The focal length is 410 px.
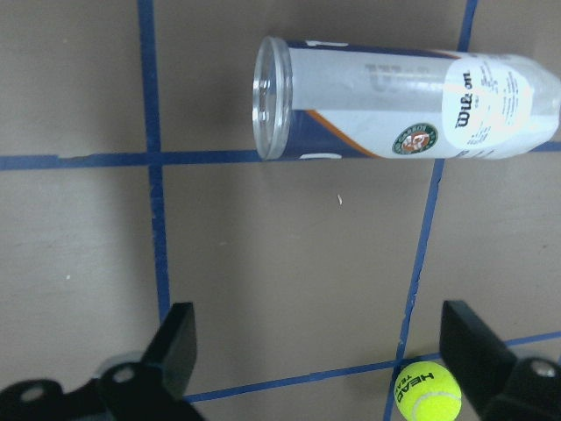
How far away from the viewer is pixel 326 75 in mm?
238

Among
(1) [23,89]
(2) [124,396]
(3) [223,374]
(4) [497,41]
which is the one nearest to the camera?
(2) [124,396]

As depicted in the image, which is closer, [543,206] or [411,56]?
[411,56]

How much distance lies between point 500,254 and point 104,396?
42.4 centimetres

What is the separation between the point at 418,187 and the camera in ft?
1.20

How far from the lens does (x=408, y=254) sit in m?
0.39

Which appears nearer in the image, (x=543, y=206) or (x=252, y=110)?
(x=252, y=110)

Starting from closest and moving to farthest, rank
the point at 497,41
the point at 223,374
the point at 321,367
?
the point at 497,41
the point at 223,374
the point at 321,367

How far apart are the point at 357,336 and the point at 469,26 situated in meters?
0.30

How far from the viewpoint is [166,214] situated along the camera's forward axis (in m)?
0.32

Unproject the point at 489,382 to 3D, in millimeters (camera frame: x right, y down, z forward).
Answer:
(53, 46, 108)

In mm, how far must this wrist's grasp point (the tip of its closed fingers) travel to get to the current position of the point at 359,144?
131

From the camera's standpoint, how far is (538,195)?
40.6cm

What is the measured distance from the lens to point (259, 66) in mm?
279

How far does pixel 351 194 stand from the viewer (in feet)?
1.15

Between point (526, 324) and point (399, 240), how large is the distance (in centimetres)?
22.7

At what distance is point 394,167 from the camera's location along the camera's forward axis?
13.81 inches

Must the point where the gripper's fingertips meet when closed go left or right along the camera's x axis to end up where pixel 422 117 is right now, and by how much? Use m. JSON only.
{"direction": "right", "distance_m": 0.073}

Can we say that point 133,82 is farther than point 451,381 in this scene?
No

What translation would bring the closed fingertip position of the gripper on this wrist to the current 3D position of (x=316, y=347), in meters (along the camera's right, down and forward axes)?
(0.017, 0.100, 0.250)

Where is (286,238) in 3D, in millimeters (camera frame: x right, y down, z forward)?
(-1, 25, 351)

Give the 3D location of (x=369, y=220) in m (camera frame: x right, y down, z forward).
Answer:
(0.073, 0.010, 0.366)

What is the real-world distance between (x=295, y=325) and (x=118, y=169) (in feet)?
0.70

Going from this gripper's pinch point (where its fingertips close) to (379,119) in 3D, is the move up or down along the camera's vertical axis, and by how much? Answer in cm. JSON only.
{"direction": "up", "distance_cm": 9.3}

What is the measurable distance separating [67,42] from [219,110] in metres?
0.10

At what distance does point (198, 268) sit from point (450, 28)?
27.7cm

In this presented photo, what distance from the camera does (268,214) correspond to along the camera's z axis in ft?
1.11
